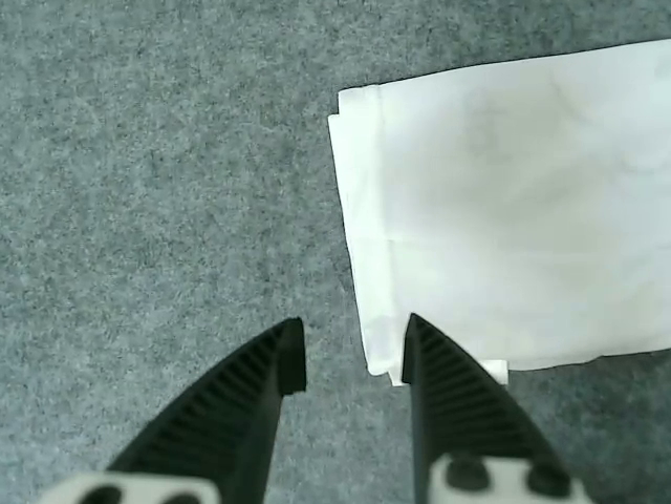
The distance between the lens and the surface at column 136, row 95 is 253 mm.
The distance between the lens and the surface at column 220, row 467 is 82 mm.
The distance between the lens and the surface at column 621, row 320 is 221 mm.
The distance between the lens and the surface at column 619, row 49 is 220 mm.
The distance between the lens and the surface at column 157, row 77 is 251 mm.
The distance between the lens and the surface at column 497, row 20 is 228 mm.
